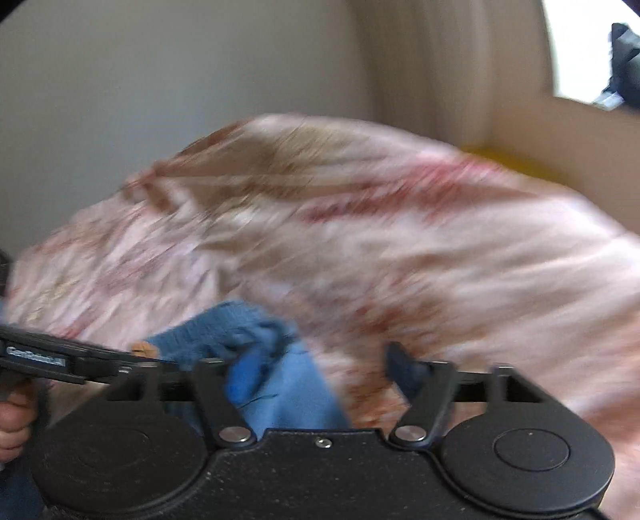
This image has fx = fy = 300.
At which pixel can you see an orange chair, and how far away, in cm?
no orange chair in view
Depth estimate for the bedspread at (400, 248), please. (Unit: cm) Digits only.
21
